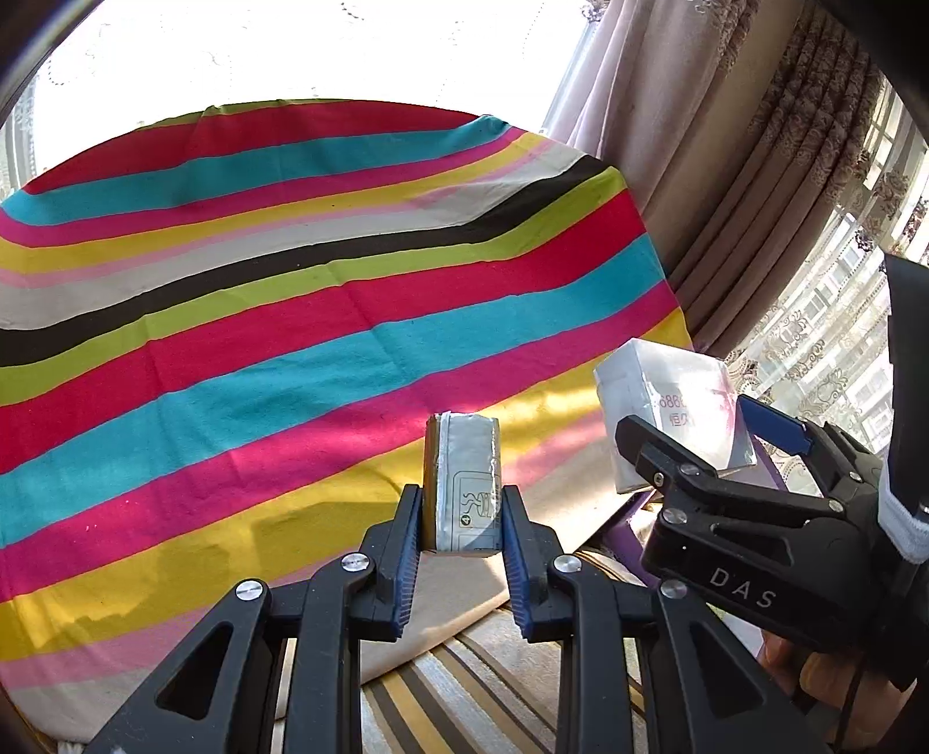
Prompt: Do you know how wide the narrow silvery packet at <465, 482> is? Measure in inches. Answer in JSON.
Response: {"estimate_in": 0.9}

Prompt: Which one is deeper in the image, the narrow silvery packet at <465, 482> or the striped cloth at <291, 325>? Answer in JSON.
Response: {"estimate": "striped cloth"}

